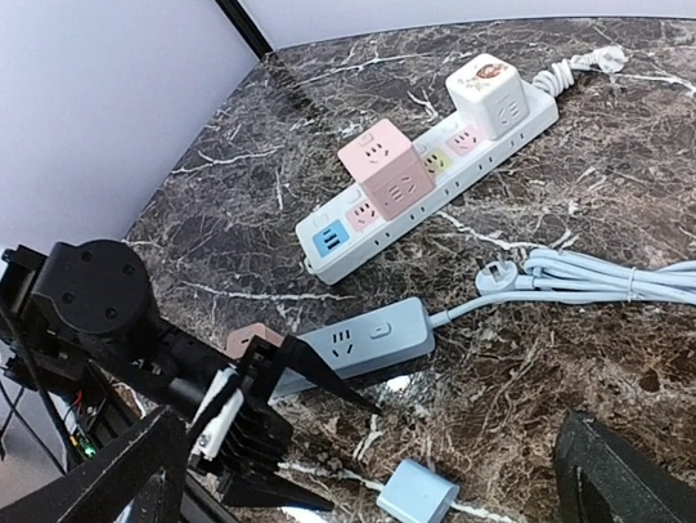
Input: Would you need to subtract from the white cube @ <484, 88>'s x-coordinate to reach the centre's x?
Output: yes
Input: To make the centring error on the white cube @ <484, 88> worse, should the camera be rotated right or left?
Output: left
